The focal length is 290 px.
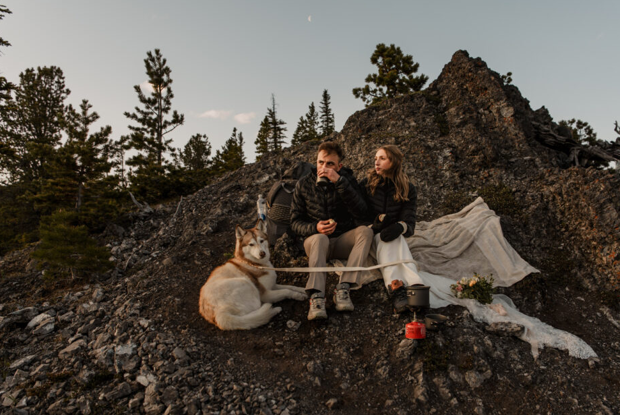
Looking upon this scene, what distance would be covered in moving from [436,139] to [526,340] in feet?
30.6

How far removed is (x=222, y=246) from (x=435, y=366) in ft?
18.5

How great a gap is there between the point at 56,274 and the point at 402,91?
84.9 feet

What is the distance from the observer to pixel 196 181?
17.0 meters

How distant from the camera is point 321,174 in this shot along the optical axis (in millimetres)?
4868

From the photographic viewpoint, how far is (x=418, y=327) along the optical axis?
3752mm

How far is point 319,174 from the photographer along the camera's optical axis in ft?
16.1

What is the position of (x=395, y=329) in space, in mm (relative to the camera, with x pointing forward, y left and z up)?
(4301, -1291, -1848)

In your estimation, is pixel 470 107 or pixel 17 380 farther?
pixel 470 107

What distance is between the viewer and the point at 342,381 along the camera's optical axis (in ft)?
11.9

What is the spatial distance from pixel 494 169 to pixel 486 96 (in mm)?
5376

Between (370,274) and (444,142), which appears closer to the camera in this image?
(370,274)

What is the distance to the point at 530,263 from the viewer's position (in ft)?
20.1

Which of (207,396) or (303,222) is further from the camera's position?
(303,222)

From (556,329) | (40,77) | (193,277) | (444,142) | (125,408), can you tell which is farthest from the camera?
(40,77)

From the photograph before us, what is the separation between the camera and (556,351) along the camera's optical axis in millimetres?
4025

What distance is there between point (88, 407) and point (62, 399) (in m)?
0.45

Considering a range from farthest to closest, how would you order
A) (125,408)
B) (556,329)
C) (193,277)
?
(193,277)
(556,329)
(125,408)

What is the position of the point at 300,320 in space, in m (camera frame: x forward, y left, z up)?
(4.55, 0.15, -1.81)

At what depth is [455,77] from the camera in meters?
14.7

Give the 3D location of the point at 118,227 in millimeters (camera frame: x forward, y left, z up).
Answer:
(9607, 6460, -656)

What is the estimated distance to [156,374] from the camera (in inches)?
141

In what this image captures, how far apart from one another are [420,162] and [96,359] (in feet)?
34.2
